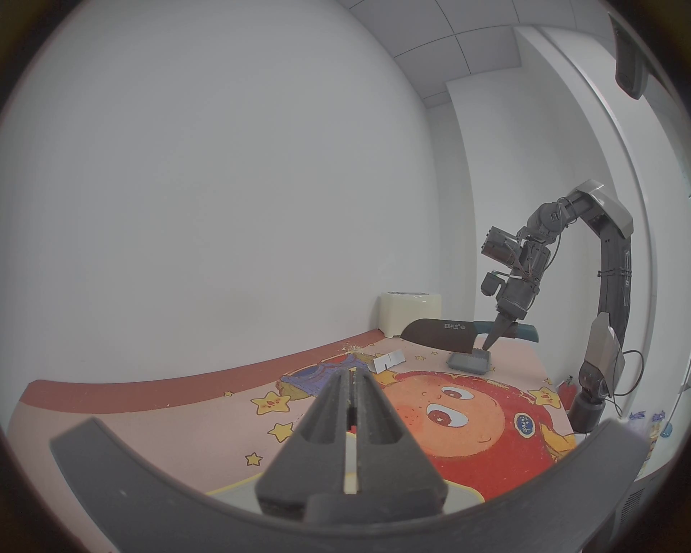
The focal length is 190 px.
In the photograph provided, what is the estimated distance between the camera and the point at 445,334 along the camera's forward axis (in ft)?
1.092

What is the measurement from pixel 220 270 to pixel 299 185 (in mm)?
304

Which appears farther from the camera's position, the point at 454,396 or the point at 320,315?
the point at 320,315

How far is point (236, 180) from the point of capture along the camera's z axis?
0.355 meters

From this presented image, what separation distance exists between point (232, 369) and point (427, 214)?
131.8 cm

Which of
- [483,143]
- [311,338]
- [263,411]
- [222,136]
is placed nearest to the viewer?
[263,411]

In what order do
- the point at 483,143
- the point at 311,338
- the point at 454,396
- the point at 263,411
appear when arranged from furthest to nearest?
the point at 483,143 → the point at 311,338 → the point at 454,396 → the point at 263,411

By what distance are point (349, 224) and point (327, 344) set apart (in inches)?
15.92

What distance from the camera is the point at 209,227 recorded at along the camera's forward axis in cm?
32.3

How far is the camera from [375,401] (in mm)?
60

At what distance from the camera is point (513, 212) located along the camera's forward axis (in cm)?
95.0

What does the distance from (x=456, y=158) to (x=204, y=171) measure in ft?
5.647

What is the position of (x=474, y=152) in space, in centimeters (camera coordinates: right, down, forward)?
(100.1, -95.2, 109.4)

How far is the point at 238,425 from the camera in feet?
0.644

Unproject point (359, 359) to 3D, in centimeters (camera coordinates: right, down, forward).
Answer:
(3.9, 21.9, 46.3)

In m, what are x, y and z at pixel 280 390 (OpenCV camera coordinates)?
(-0.118, 0.212, 0.303)

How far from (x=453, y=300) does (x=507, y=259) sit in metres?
1.186

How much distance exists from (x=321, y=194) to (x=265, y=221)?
0.207 m

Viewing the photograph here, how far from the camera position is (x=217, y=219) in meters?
0.333

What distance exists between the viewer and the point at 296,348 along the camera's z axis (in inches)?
18.97

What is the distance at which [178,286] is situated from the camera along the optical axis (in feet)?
0.923

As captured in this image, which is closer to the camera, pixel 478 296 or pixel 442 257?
pixel 478 296
